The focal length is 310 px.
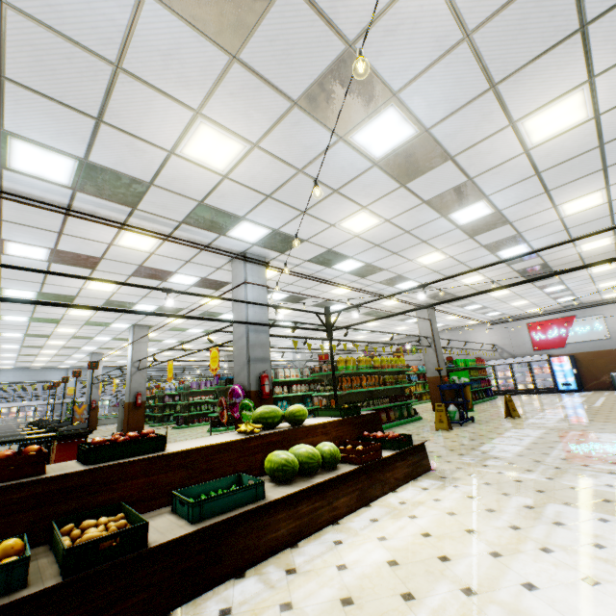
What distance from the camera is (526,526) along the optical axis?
309 cm

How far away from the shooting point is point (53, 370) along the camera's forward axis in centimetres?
2686

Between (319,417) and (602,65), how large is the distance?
21.1 ft

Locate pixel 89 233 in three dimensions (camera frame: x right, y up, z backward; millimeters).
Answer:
(-4557, 1559, -6438)

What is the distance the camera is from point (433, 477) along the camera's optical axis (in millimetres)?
4812

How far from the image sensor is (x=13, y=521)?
244 cm

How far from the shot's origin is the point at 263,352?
7.52 metres

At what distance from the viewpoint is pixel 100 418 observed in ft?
79.0

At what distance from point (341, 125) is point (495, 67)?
1.90 m

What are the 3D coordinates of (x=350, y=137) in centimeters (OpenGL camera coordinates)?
(63, 250, -451)

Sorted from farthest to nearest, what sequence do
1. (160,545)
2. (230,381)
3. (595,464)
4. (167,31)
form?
(230,381) → (595,464) → (167,31) → (160,545)

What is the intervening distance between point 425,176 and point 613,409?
10882 mm

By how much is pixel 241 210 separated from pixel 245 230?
0.80 m

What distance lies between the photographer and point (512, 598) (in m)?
2.13

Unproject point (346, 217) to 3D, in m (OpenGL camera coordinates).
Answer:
(0.82, 1.96, -6.64)

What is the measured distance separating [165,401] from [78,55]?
1936 cm

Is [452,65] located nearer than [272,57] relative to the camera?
No

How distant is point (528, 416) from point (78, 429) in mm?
12853

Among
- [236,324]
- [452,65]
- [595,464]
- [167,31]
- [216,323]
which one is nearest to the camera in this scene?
[167,31]

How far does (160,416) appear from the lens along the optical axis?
1934 centimetres

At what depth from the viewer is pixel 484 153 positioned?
5.08 meters

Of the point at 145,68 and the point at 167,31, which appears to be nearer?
the point at 167,31
